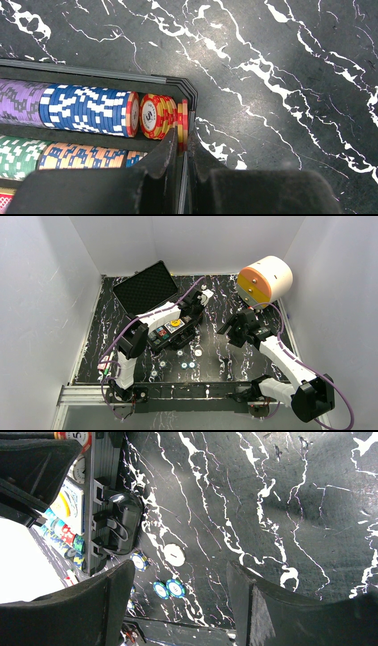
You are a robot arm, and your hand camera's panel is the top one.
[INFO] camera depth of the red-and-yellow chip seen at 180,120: 13 cm
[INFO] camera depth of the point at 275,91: 21 cm
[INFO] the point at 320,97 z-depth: 21 cm
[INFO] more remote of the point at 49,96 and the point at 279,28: the point at 279,28
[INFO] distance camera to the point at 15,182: 18 cm
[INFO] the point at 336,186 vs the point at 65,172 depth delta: 19 cm
